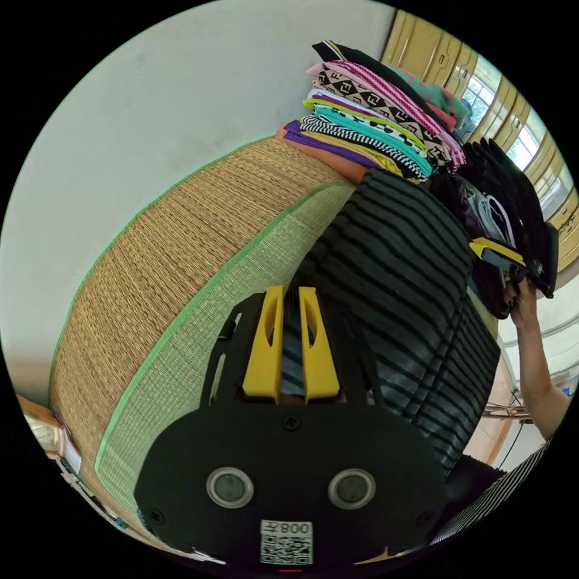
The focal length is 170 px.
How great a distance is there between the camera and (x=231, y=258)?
21.6cm

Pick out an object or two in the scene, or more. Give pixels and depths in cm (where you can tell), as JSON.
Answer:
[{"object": "woven mat", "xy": [181, 253], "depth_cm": 20.7}, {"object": "striped pants", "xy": [410, 289]}]

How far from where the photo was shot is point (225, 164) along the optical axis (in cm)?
28.7

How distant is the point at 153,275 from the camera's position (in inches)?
7.46

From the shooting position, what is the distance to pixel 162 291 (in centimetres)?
18.5

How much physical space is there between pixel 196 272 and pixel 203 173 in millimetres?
241

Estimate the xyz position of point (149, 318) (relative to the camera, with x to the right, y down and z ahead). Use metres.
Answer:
(-0.185, 0.030, 0.172)

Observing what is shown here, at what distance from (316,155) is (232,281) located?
33.8 centimetres

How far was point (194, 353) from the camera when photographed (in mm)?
170

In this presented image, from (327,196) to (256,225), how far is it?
15.3 centimetres

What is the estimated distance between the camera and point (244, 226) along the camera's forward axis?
9.34 inches

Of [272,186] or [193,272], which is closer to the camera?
[193,272]

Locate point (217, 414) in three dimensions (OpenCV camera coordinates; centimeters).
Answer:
(-2.7, 4.2, 4.8)

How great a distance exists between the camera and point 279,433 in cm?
4.4

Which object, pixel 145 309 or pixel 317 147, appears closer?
pixel 145 309

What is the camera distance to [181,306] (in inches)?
7.25

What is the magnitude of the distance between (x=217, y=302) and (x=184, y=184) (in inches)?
10.43
